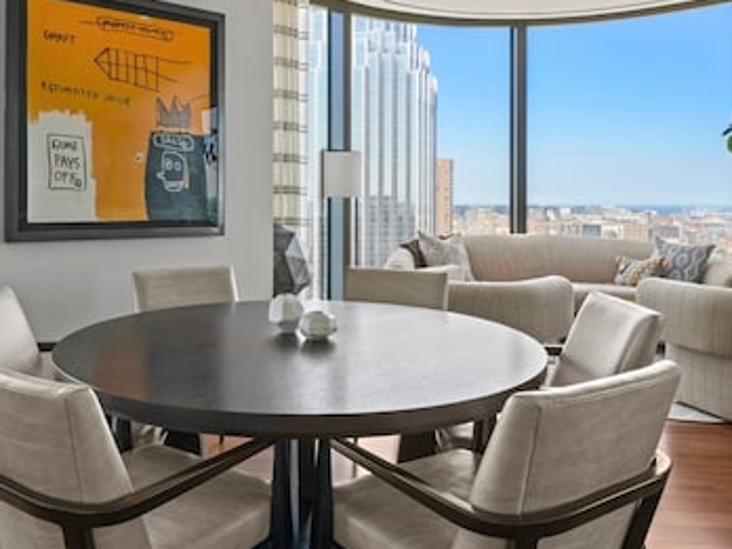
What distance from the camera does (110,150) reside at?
334 cm

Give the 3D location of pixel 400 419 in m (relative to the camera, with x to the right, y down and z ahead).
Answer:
(0.06, 0.28, 1.42)

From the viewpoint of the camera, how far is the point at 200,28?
3662mm

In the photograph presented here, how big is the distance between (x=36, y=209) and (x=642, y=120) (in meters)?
5.40

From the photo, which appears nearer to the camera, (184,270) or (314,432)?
(314,432)

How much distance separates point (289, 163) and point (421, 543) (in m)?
4.20

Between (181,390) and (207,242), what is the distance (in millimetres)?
2415

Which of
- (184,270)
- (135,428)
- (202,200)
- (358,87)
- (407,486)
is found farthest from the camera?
(358,87)

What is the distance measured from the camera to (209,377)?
163 centimetres

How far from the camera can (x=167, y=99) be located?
3.54 m

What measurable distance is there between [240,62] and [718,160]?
435 centimetres

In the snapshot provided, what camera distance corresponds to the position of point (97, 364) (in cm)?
172

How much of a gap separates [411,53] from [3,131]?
4218mm

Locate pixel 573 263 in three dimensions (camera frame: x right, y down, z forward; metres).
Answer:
(1.72, -0.10, 6.18)

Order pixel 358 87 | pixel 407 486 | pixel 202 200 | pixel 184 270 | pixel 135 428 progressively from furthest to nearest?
pixel 358 87 > pixel 202 200 > pixel 184 270 > pixel 135 428 > pixel 407 486

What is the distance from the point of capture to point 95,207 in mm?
3316

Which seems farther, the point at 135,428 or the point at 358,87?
the point at 358,87

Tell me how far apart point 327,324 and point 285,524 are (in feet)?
1.90

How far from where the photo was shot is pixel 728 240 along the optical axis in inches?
245

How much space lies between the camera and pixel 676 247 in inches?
220

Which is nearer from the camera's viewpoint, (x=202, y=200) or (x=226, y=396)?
(x=226, y=396)

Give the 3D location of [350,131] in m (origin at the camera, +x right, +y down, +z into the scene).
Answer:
(-0.15, -1.24, 6.08)

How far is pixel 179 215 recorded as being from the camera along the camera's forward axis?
12.0 ft
